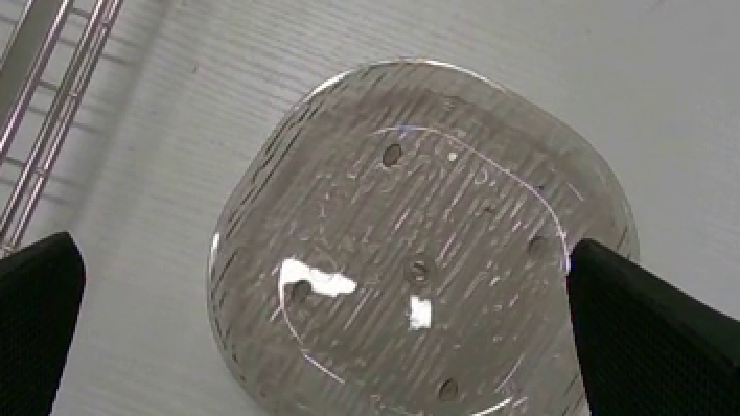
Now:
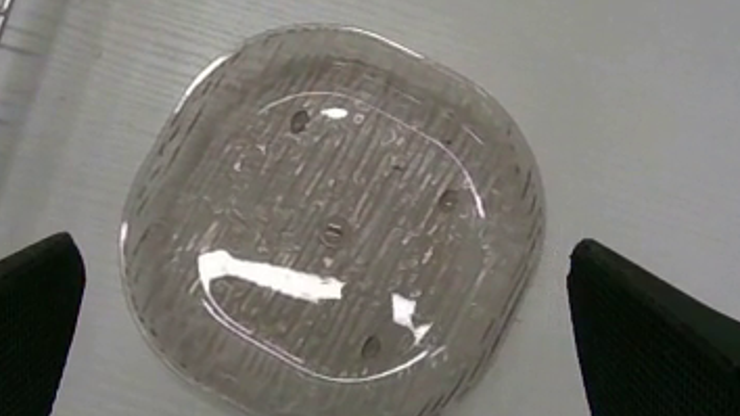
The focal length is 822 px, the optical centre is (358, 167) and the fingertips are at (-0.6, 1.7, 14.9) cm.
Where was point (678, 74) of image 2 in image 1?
out of view
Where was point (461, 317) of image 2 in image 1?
[542, 368]
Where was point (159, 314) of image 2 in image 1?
[240, 339]
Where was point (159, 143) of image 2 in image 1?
[254, 167]
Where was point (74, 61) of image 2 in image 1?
[168, 74]
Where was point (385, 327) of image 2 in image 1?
[464, 371]
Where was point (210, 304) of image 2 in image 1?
[289, 332]
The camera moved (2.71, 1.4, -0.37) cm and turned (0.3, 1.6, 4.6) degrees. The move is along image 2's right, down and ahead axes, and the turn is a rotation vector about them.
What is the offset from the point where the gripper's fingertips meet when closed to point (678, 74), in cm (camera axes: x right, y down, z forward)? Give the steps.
Match in image 1: out of view, so can't triangulate
Depth ≈ 32.9 cm
Right of the camera = (x - centre x) × depth / focal length = (678 - 358) × 32.9 / 822 = 12.8 cm
Down from the camera = (y - centre y) × depth / focal length = (74 - 167) × 32.9 / 822 = -3.7 cm
From the fingertips = (right, down, depth) - fingertips = (12.8, -3.7, 32.9) - (-0.6, 1.7, 14.9) = (13.4, -5.4, 18.0) cm
Between the fingers? no
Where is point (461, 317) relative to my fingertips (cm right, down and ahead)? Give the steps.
Match in image 1: (542, 368)
Lens distortion: small
Without the rotation = (542, 368) rotated by (-0.3, -1.6, -4.6) degrees = (534, 357)
Shift in x = 534 - 461 = 73 px
Pixels from centre = 534 - 358 = 176 px
Depth = (focal length × move right - pixels from centre × move ahead) / shift = (822 × 2.71 - 176 × (-0.37)) / 73 = (2227.62 - (-65.12)) / 73 = 2292.74 / 73 = 31.4 cm
Right of the camera = (x - centre x) × depth / focal length = (461 - 358) × 31.4 / 822 = 3.9 cm
Down from the camera = (y - centre y) × depth / focal length = (317 - 167) × 31.4 / 822 = 5.7 cm
From the fingertips = (right, down, depth) - fingertips = (3.9, 5.7, 31.4) - (-0.6, 1.7, 14.9) = (4.5, 4.0, 16.5) cm
Between the fingers? no
